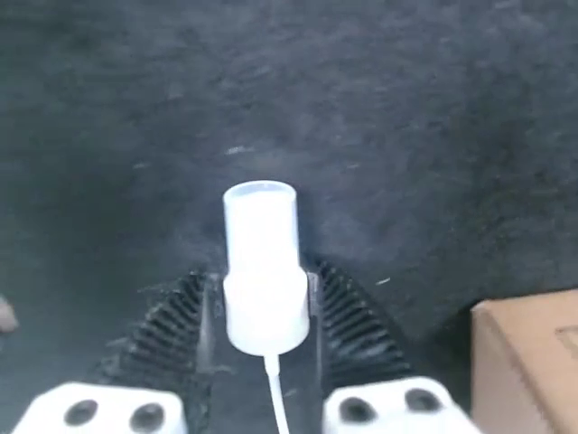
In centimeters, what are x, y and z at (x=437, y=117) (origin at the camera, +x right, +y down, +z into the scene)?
(3.8, -2.3, 10.2)

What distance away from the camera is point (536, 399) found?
0.320ft

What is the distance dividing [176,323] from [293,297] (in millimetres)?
30

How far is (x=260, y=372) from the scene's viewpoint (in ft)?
0.476

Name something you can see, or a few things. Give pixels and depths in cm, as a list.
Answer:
- black cloth desk (406, 108): 10.1 cm
- open brown cardboard box (527, 353): 10.7 cm

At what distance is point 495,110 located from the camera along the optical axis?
0.101 metres

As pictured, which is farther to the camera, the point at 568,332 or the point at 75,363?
the point at 75,363

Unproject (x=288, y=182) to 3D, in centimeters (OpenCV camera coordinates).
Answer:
(0.1, -0.8, 11.2)

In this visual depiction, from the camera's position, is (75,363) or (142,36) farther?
(75,363)

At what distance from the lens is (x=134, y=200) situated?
4.58 inches

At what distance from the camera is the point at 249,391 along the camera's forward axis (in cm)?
14.9

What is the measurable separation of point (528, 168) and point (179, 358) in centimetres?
9.8

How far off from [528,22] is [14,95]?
0.406 feet

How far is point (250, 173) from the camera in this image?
0.111 metres

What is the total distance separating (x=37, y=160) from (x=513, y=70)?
0.123 m

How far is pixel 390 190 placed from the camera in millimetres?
111

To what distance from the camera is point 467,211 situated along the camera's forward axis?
11.4 cm
